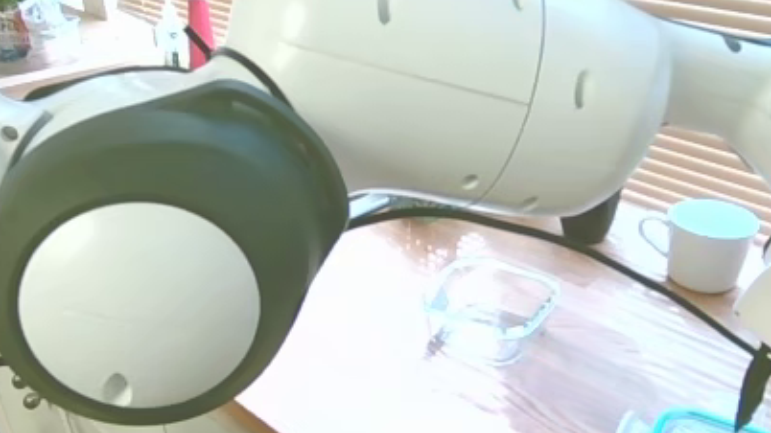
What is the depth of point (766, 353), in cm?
58.5
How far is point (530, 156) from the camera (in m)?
0.287
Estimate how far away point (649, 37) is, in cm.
30.3
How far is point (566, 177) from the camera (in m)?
0.300
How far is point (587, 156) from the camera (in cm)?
29.5
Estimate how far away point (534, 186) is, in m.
0.300
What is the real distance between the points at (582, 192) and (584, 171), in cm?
1.2
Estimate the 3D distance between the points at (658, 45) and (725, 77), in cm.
15.4
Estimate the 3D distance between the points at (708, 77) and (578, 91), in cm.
18.8
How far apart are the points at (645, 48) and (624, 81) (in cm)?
2.1
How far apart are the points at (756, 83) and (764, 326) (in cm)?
20.7
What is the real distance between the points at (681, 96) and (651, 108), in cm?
14.8
